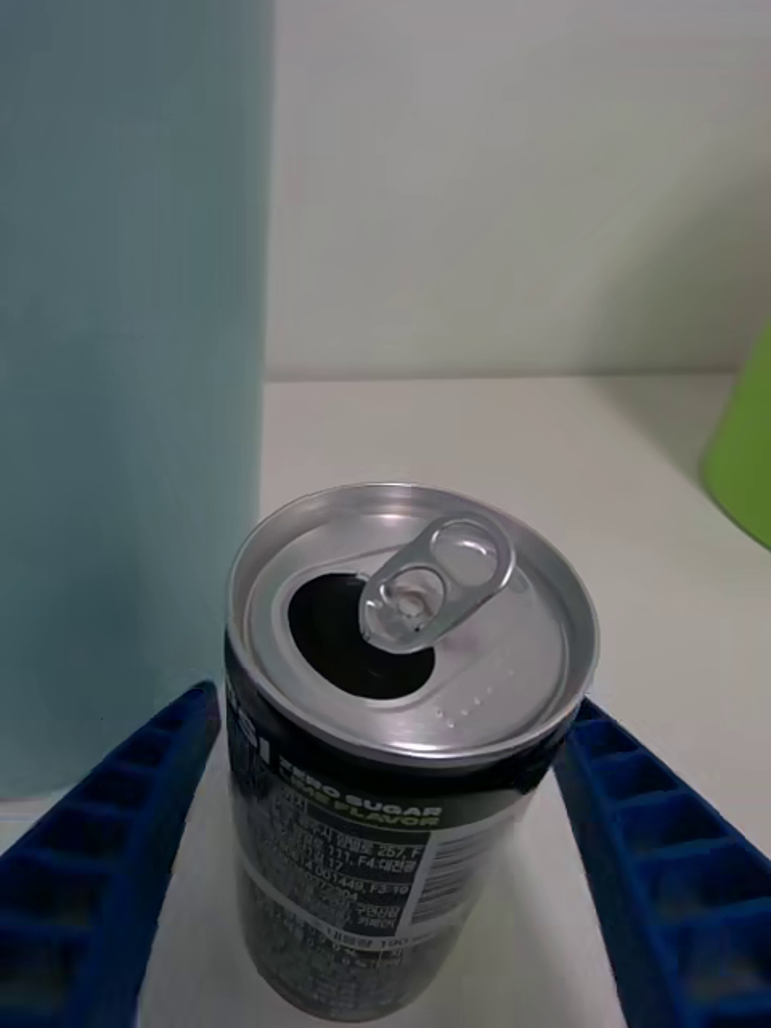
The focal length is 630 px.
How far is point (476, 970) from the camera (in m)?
0.14
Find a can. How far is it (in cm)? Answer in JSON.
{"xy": [386, 697], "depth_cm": 7.9}
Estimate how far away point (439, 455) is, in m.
0.32
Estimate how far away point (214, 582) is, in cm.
16.9
